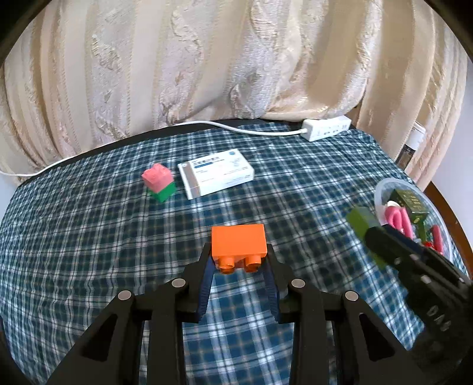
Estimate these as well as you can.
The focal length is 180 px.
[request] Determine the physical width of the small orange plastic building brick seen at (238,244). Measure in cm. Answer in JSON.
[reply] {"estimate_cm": 3.1}
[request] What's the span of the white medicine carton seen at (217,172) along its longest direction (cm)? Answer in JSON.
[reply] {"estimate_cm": 10.0}
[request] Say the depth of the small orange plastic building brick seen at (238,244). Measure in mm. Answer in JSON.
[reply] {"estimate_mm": 99}
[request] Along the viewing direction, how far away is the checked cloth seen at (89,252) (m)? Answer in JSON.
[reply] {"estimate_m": 0.178}
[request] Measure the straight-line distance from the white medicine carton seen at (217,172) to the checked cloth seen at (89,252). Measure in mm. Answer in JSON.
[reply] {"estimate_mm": 217}
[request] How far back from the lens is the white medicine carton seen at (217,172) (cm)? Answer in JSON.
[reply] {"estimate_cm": 25.2}
